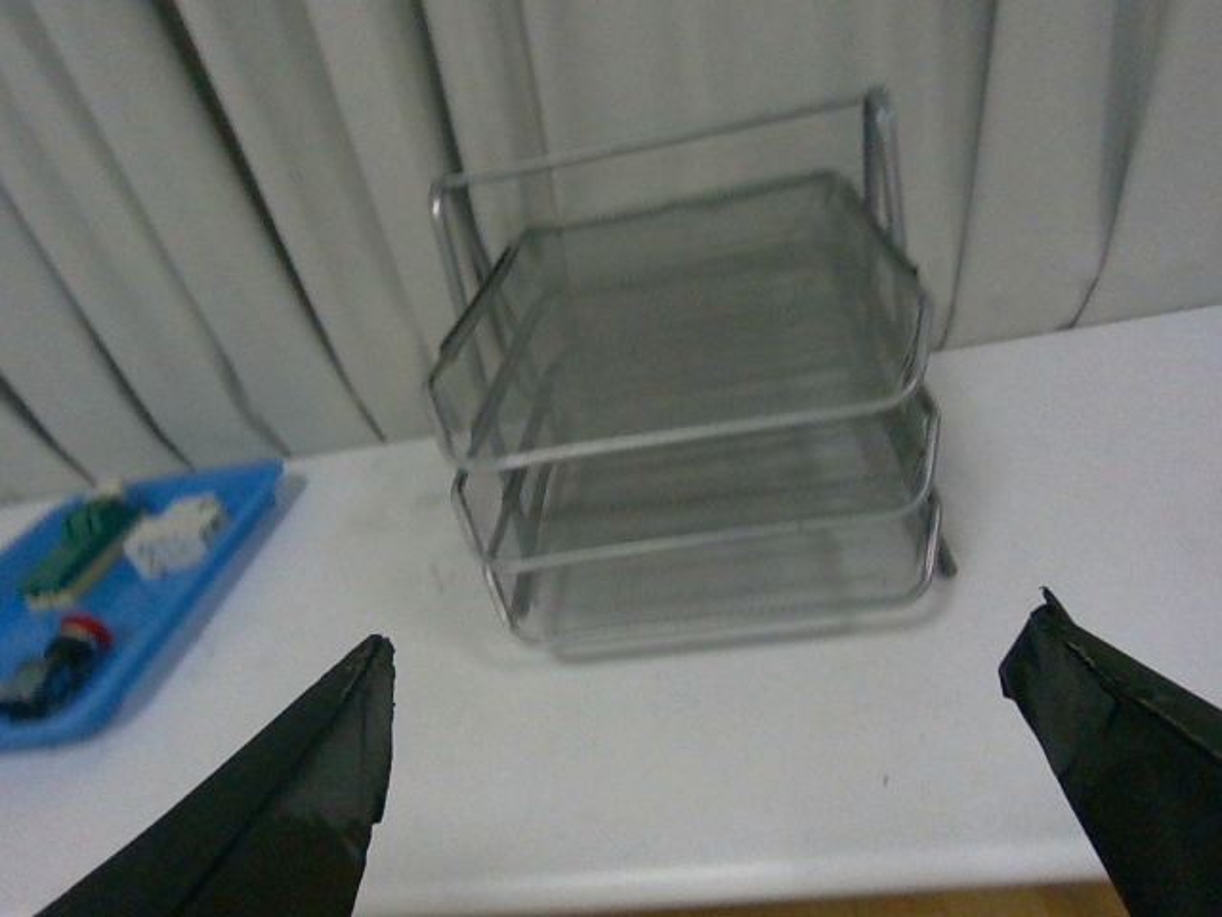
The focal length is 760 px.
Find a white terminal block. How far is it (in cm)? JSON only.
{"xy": [167, 543], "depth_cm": 64.6}
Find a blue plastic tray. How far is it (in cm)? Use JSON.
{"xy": [142, 612], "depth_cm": 61.5}
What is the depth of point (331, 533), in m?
0.654
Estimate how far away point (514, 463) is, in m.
0.383
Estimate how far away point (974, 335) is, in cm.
65.0
